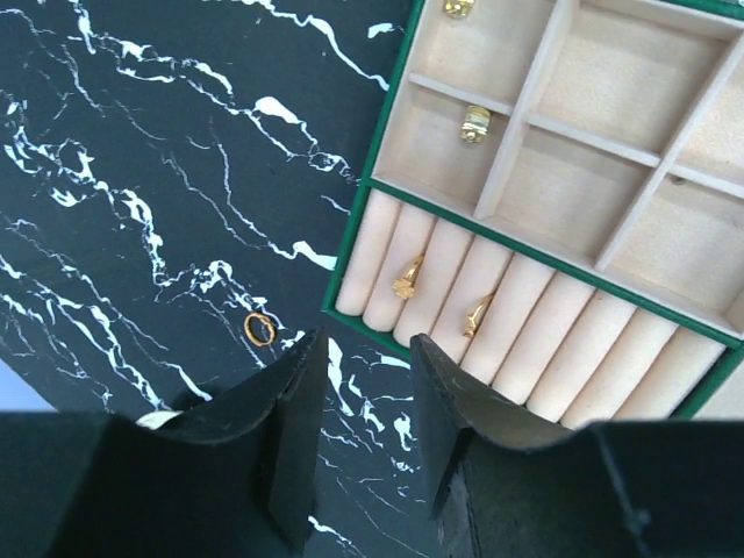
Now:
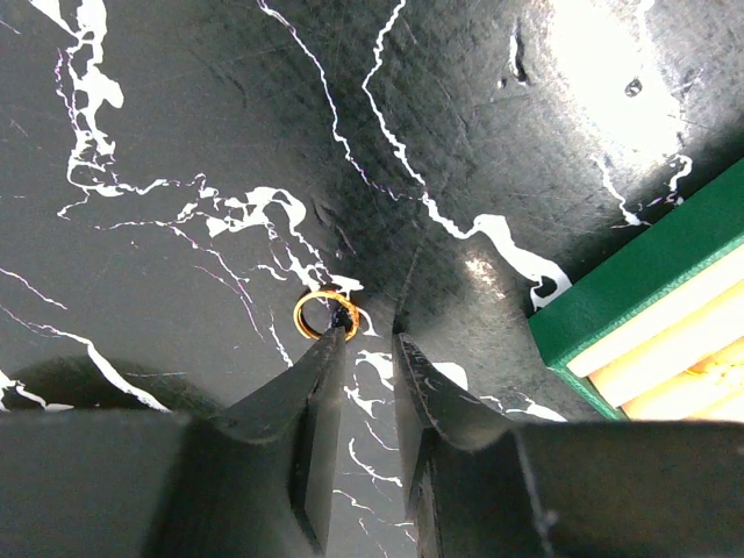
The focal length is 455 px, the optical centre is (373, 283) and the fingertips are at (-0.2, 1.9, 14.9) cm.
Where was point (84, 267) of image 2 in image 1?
[169, 325]
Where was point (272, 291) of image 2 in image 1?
[234, 315]
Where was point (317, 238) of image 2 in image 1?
[240, 280]
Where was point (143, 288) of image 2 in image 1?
[190, 329]
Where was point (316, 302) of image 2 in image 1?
[254, 320]
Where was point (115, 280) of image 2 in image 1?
[180, 328]
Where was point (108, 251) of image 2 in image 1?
[174, 313]
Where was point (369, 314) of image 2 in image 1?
[276, 316]
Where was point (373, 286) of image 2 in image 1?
[270, 298]
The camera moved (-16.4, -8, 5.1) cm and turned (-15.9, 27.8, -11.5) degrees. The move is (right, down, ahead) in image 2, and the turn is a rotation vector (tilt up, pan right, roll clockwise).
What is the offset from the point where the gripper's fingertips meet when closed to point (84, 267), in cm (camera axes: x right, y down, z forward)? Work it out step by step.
In image 1: (169, 325)
Lens distortion: small
Corrected for the turn = (169, 325) rotated by (15.9, -27.8, 11.5) degrees = (-215, 89)
Shift in x = -215 − 84 = -299 px
Pixels from centre = -215 − 373 = -588 px
Depth = (focal length × move right − pixels from centre × move ahead) / shift = (455 × (-16.4) − (-588) × 5.1) / (-299) = (-7462 − (-2998.8)) / (-299) = -4463.2 / (-299) = 14.9 cm
Right of the camera = (x − centre x) × depth / focal length = (84 − 373) × 14.9 / 455 = -9.5 cm
Down from the camera = (y − centre y) × depth / focal length = (267 − 283) × 14.9 / 455 = -0.5 cm
From the fingertips = (right, down, depth) − fingertips = (-9.5, -0.5, 14.9) − (-0.2, 1.9, 14.9) = (-9.3, -2.4, 0.0) cm
Between the fingers? no
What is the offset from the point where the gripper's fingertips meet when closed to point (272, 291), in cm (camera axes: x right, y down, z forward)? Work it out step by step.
In image 1: (234, 315)
Lens distortion: small
Corrected for the turn = (234, 315) rotated by (15.9, -27.8, 11.5) degrees = (-80, 105)
Shift in x = -80 − 272 = -352 px
Pixels from centre = -80 − 373 = -453 px
Depth = (focal length × move right − pixels from centre × move ahead) / shift = (455 × (-16.4) − (-453) × 5.1) / (-352) = (-7462 − (-2310.3)) / (-352) = -5151.7 / (-352) = 14.6 cm
Right of the camera = (x − centre x) × depth / focal length = (272 − 373) × 14.6 / 455 = -3.2 cm
Down from the camera = (y − centre y) × depth / focal length = (291 − 283) × 14.6 / 455 = 0.3 cm
From the fingertips = (right, down, depth) − fingertips = (-3.2, 0.3, 14.6) − (-0.2, 1.9, 14.9) = (-3.0, -1.6, -0.3) cm
Between the fingers? maybe
